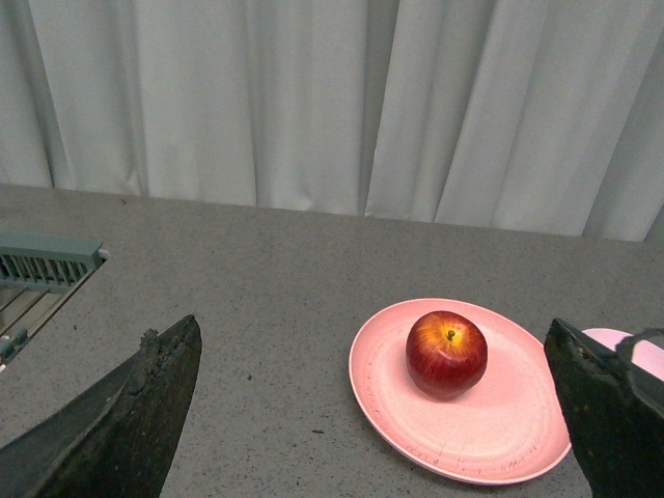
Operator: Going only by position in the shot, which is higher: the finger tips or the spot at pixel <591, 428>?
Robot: The finger tips.
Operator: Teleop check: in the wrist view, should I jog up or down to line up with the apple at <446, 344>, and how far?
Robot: Down: 20.4 cm.
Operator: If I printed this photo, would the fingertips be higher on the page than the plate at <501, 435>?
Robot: Yes.
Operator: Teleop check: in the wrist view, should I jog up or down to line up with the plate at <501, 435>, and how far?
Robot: Down: 27.7 cm.
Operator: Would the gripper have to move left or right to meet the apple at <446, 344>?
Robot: Right.
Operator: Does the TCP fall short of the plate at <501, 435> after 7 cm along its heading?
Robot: Yes.
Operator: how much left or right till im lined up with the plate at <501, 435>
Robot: Right: 15.2 cm.
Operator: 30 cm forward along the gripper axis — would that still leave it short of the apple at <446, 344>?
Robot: No.
